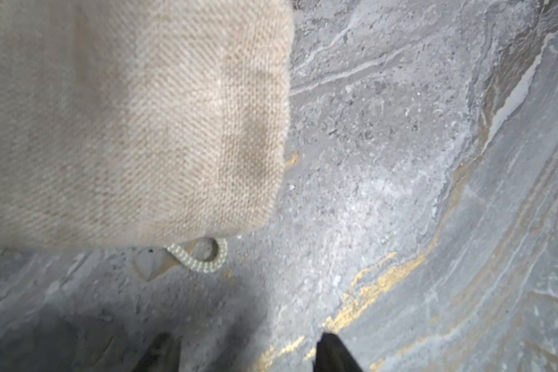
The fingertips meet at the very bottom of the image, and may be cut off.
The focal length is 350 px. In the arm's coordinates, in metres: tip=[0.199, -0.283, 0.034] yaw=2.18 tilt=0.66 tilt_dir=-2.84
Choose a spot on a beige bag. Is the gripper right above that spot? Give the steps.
Beige bag: pixel (118, 87)
Spot straight below the gripper: (234, 328)
Offset right in the image ≈ -0.033 m
Offset up in the image ≈ 0.061 m
Image right, in the arm's axes = (cos(yaw), sin(yaw)) = (cos(2.18), sin(2.18)) = (-0.572, 0.820)
Image up, in the arm's axes = (-sin(yaw), cos(yaw)) = (-0.820, -0.572)
Move = offset right * image right + offset up * image up = -0.033 * (-0.572, 0.820) + 0.061 * (-0.820, -0.572) = (-0.031, -0.062) m
New position = tip + move = (0.199, -0.283) + (-0.031, -0.062) = (0.168, -0.345) m
Distance to move = sqrt((-0.031)^2 + (-0.062)^2) = 0.069 m
Lined up (within 0.02 m)? 0.069 >= 0.02, so no
